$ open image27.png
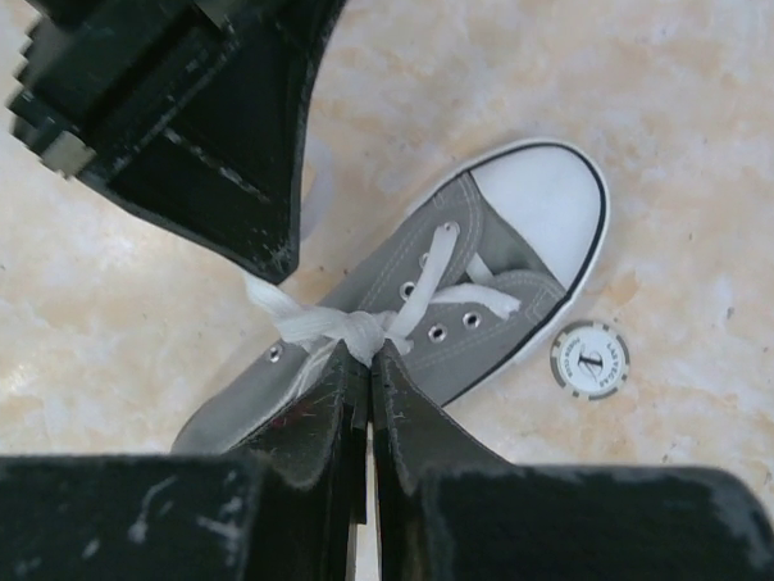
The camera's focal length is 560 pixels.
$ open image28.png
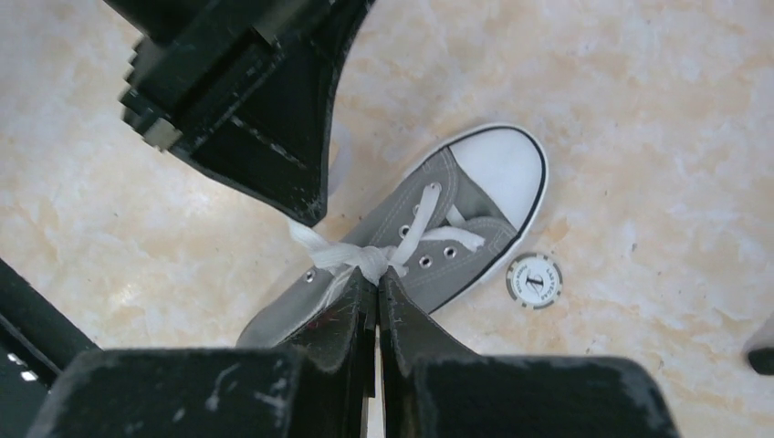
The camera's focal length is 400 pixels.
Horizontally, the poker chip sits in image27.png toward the right.
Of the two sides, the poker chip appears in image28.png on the right.
